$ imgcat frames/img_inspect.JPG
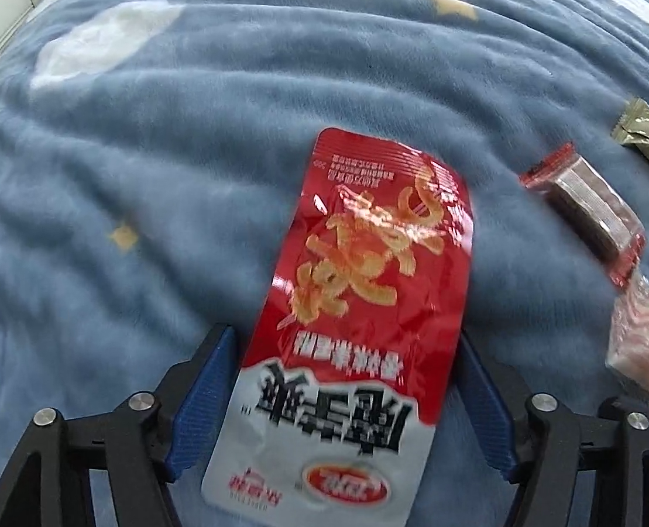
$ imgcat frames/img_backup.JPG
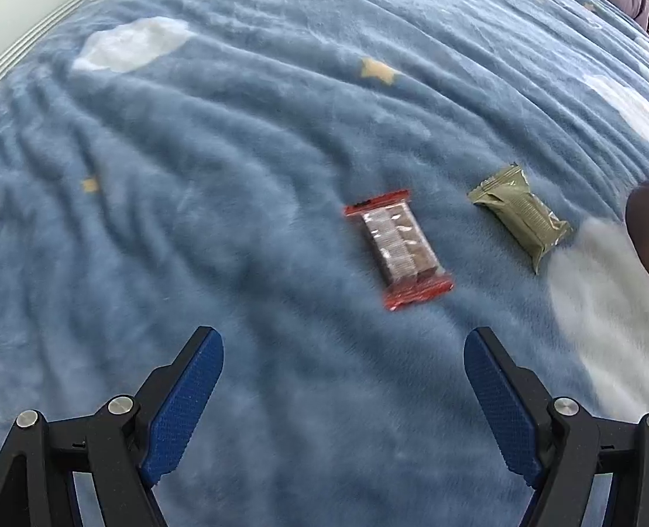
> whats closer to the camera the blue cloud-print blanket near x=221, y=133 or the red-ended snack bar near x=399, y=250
the red-ended snack bar
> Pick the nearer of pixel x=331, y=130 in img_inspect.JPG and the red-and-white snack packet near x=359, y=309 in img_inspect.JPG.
the red-and-white snack packet near x=359, y=309 in img_inspect.JPG
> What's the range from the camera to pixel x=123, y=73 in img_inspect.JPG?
16.5 cm
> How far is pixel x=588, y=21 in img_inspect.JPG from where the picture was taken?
16.6 cm
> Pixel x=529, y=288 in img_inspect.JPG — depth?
10.8 cm
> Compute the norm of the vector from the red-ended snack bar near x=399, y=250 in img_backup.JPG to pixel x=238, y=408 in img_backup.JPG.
10.1 cm
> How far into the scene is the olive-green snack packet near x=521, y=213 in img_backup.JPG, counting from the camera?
16.9 cm
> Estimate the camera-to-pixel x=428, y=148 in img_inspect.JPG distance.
13.2 cm
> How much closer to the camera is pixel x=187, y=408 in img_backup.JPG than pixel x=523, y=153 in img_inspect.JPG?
4.2 cm
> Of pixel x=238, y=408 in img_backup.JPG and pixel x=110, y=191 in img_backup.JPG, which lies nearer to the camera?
pixel x=238, y=408 in img_backup.JPG
